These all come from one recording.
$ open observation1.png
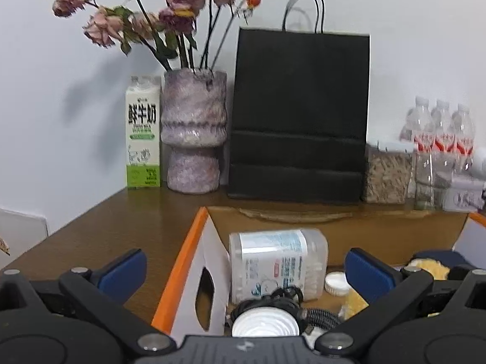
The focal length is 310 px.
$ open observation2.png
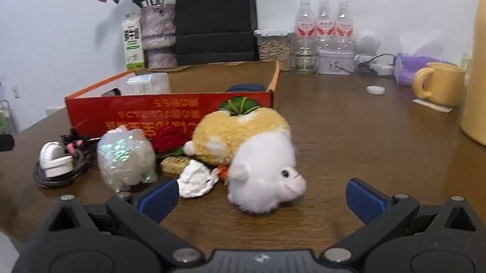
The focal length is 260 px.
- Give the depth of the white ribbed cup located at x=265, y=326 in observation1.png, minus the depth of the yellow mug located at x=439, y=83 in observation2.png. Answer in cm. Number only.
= -26.5
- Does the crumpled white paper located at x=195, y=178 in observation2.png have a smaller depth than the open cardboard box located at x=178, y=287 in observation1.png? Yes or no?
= no
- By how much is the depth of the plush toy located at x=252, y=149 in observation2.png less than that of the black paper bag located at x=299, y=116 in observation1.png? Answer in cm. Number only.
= 34.7
